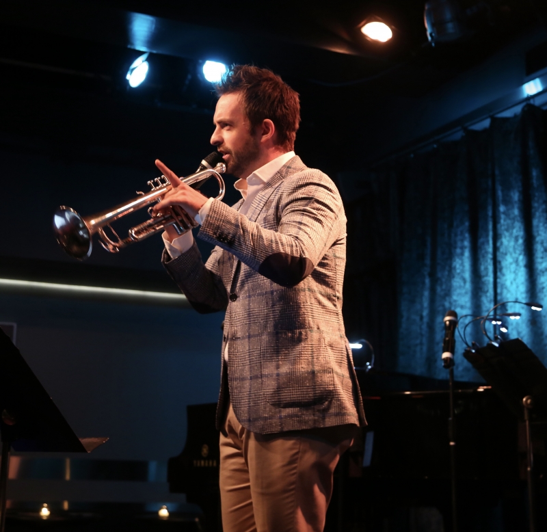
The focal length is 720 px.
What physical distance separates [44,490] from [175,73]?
401 cm

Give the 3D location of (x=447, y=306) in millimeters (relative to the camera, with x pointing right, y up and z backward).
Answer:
(1323, -304, -5457)

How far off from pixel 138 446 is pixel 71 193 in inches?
98.6

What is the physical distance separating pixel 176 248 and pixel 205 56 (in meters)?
3.06

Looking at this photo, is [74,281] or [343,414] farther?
[74,281]

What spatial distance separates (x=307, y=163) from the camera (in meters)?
6.67

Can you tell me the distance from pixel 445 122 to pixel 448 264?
3.84 feet

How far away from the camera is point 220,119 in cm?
211

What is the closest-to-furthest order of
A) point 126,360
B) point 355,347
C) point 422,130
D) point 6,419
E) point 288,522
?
point 288,522, point 6,419, point 355,347, point 422,130, point 126,360

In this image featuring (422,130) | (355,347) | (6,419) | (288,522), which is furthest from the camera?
(422,130)

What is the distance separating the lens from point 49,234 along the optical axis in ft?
20.8

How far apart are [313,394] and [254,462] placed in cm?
22

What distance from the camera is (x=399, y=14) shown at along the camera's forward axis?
467 centimetres

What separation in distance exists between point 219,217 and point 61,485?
577 cm

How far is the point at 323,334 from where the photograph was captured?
5.89 ft

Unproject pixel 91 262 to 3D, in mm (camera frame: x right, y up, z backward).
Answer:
(-1602, 27, -6336)

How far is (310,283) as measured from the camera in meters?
1.84

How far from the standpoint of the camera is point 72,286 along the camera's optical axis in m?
7.04

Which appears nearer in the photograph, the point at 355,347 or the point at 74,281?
the point at 355,347

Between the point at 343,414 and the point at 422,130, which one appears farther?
the point at 422,130

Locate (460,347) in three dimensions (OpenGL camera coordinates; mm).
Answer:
(1351, -585, -5188)

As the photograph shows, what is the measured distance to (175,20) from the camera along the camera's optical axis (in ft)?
14.5

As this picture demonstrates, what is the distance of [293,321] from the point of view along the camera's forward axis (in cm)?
177
